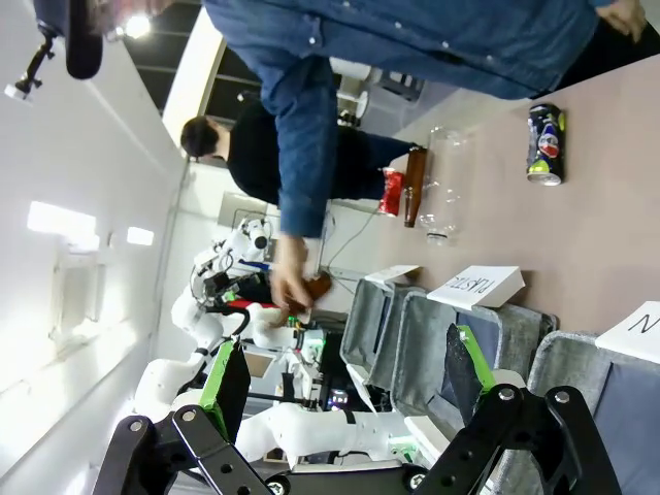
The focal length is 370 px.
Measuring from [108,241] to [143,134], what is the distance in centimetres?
117.1

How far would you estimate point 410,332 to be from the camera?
672mm

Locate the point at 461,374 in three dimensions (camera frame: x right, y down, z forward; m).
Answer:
(0.046, 0.042, 0.123)

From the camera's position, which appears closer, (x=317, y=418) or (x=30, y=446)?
(x=317, y=418)

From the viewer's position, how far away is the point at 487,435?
0.08 m

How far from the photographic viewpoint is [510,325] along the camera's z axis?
40.2 centimetres

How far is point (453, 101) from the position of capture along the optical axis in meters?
2.54

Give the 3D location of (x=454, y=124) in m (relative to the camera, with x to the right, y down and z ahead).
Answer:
(0.889, -0.939, 2.493)

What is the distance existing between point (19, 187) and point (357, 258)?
83.03 inches

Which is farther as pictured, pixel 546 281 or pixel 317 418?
pixel 317 418

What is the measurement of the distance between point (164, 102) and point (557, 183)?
5.59 m

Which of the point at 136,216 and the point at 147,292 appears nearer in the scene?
the point at 136,216

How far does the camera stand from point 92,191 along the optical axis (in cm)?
255.5

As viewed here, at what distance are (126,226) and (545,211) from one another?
3787mm

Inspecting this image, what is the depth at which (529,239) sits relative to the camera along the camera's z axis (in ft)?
1.66

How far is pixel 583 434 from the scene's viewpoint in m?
0.07

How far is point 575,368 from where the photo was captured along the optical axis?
337mm
